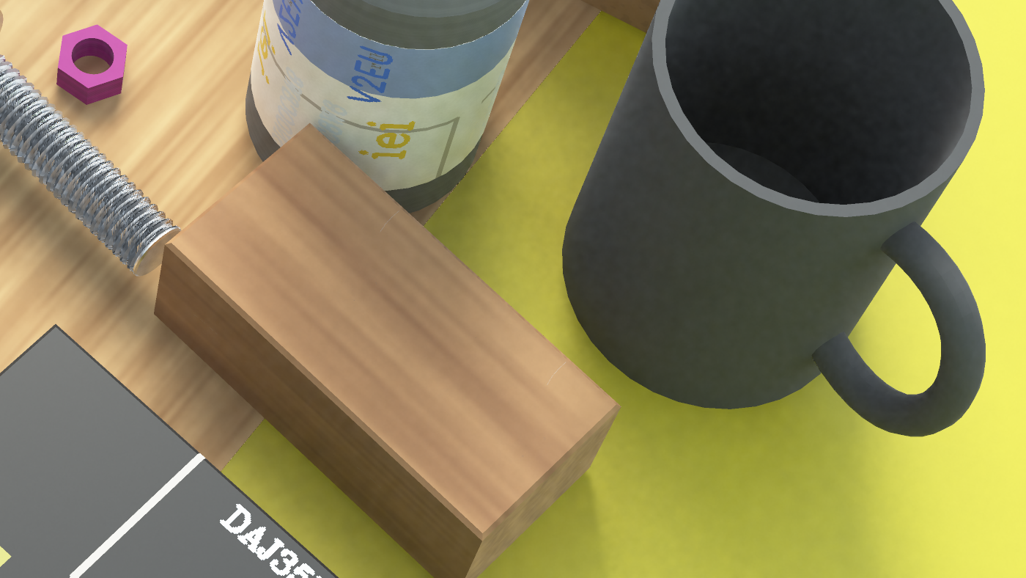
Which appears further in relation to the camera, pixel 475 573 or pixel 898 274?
pixel 898 274

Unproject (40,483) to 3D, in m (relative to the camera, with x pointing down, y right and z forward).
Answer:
(0.039, -0.095, 0.585)

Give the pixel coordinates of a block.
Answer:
[382,356]

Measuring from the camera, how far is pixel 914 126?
2.233ft

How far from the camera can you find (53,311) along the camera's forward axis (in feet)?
2.266

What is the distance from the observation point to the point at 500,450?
2.142 feet

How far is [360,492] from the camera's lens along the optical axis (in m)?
0.675

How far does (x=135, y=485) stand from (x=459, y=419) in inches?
3.67

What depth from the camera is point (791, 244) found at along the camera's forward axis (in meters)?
0.634

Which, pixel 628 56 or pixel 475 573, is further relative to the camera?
pixel 628 56

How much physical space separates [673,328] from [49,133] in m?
0.155

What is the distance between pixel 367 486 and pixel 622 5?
0.157 m

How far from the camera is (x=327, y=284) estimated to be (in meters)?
0.664

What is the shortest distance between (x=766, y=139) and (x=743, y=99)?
0.018 metres

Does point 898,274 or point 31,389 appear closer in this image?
point 31,389

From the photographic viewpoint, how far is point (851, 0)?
26.52 inches

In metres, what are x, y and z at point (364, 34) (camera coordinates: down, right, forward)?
(-0.056, -0.033, 0.643)

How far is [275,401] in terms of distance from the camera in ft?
2.216
